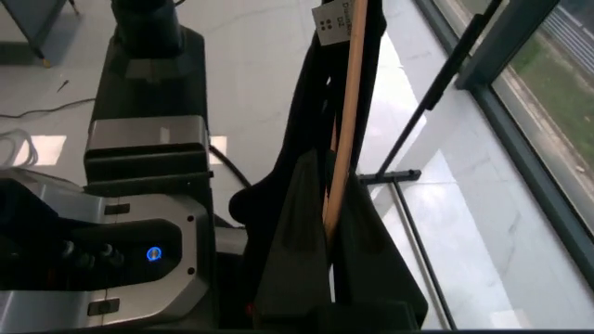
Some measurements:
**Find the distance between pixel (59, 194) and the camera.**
Depth: 27.9cm.

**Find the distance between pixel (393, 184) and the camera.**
Depth: 122.9cm.

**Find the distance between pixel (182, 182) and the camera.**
Depth: 35.9cm.

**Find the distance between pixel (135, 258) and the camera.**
Depth: 32.2cm.

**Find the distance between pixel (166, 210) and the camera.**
Depth: 32.4cm.

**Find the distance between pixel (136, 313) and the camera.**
Depth: 29.3cm.

